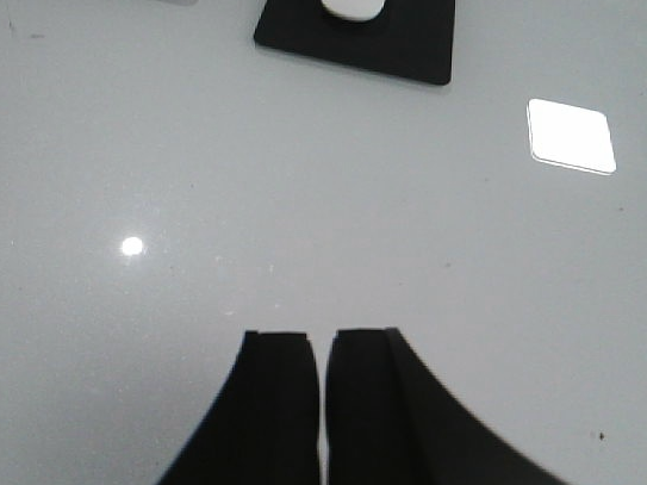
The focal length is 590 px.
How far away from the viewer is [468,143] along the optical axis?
0.440 m

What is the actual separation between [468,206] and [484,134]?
0.248ft

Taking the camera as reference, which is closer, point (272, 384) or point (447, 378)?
point (272, 384)

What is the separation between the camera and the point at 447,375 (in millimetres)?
334

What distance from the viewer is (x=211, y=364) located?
0.316m

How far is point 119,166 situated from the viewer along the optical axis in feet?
1.241

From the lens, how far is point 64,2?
18.01 inches

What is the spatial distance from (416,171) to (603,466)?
0.210m

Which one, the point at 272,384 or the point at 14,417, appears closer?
the point at 272,384

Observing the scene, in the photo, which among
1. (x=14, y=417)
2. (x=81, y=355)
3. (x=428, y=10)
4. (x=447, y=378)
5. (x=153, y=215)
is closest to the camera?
(x=14, y=417)

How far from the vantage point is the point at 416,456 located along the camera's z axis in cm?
8.0

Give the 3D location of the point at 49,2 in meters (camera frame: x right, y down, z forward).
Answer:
(-0.217, -0.189, 0.455)

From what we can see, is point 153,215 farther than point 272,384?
Yes

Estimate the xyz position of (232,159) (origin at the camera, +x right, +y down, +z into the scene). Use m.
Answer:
(-0.062, -0.057, 0.397)

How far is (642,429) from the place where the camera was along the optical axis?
0.335 meters

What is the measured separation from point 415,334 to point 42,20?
1.191ft

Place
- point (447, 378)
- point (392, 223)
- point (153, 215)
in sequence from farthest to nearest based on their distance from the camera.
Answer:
point (392, 223) > point (153, 215) > point (447, 378)

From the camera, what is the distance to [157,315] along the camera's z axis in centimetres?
32.6

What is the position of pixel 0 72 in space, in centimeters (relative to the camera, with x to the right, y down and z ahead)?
(-22.8, -12.0, 40.7)

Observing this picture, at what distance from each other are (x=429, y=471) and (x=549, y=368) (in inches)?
11.80

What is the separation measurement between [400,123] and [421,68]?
67 millimetres

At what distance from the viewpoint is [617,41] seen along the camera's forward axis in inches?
21.41

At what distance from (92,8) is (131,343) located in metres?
0.291
